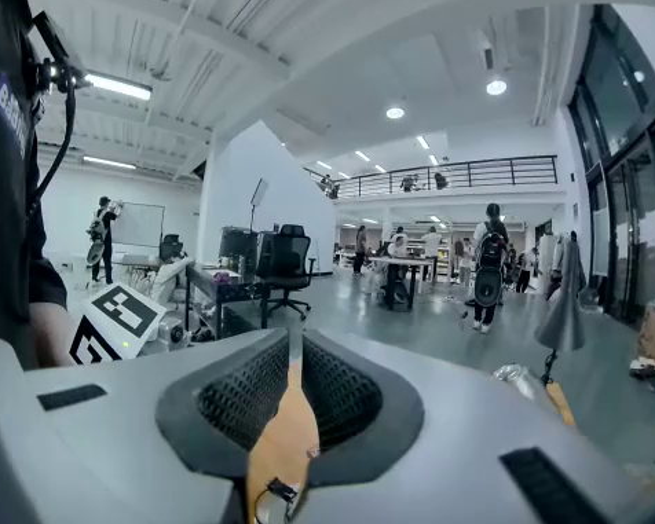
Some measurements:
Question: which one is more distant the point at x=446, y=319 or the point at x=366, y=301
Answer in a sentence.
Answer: The more distant is the point at x=366, y=301.

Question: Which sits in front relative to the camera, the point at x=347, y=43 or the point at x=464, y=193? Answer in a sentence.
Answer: It's the point at x=347, y=43.

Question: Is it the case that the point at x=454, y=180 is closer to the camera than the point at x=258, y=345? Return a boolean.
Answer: false

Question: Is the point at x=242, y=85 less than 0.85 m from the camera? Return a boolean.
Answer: false

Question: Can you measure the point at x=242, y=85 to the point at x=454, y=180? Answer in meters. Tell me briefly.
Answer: Just about 5.26 m.

